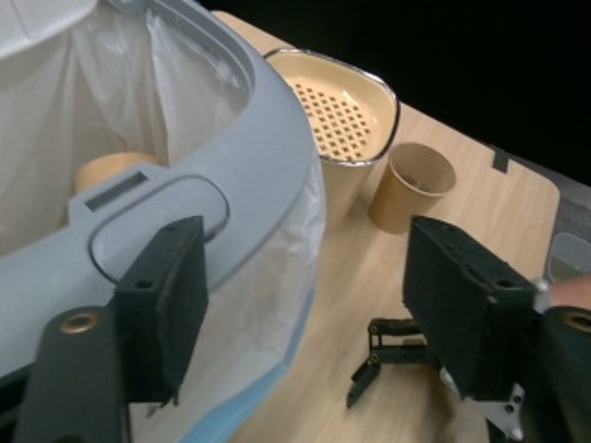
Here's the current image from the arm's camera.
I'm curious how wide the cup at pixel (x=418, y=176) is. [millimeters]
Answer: About 61 millimeters
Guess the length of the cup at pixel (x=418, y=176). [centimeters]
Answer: About 9.8 centimeters
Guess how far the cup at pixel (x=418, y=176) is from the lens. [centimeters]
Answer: About 43.7 centimeters
